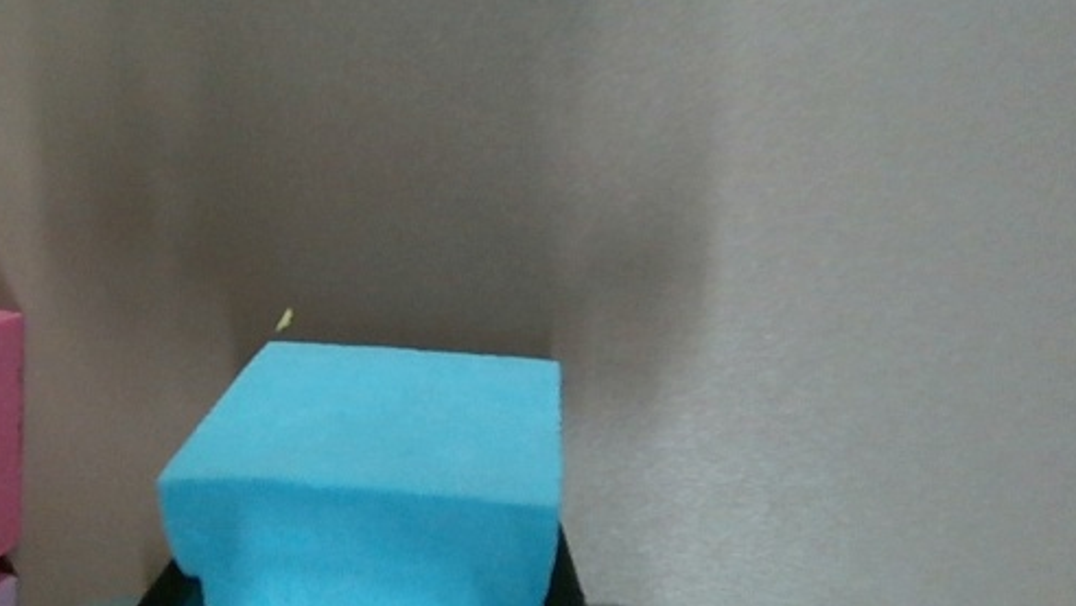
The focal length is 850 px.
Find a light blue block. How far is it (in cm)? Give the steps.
Location: (361, 499)
Opposite edges: (180, 563), (552, 563)
Apparent size = 552 - 180 = 372 px
Physical size ~ 5.8 cm
Depth = focal length * physical size / apparent size = 850 * 5.8 / 372 = 13.3 cm
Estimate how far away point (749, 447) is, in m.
0.178
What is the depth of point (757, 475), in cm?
17.9
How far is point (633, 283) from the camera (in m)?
0.177
